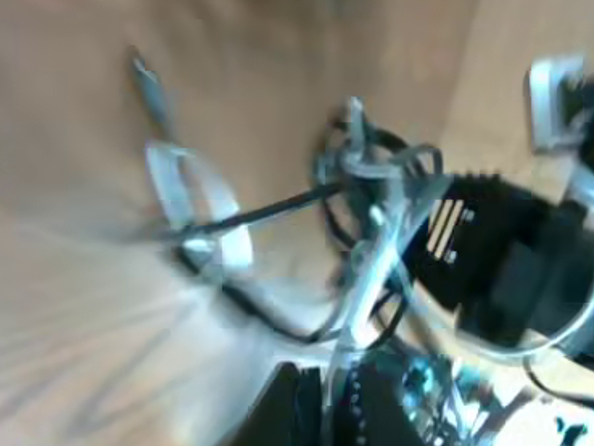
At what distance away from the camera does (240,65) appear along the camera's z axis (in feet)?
1.074

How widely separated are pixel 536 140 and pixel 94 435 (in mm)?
295

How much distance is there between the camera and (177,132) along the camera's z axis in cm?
29.8

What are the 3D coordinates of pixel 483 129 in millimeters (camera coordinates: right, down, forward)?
(314, -157, 855)

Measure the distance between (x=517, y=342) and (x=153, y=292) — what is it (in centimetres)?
21.3

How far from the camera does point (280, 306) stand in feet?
1.664

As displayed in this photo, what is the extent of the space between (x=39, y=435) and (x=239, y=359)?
19.8 centimetres

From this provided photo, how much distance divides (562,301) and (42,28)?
0.235 meters

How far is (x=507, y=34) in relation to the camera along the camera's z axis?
80.8 centimetres

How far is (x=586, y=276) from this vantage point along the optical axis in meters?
0.206

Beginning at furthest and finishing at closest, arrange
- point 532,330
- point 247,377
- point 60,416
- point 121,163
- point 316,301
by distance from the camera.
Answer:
point 316,301
point 247,377
point 60,416
point 121,163
point 532,330

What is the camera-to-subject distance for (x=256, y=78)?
13.67 inches

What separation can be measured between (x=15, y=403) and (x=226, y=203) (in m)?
0.169

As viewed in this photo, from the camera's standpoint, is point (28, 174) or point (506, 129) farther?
point (506, 129)

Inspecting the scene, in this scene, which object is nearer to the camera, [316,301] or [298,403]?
[298,403]

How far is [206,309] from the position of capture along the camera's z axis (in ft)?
1.273

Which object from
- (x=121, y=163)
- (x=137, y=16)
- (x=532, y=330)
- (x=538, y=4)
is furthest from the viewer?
(x=538, y=4)

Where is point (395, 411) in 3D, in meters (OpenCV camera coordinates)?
(0.014, 0.026, 0.073)

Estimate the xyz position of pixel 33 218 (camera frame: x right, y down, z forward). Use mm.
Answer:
(-114, -2, 234)

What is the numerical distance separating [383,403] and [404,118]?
2.043 ft

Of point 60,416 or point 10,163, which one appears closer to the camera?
point 10,163

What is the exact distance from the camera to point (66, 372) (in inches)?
11.16

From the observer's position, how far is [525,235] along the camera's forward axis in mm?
214
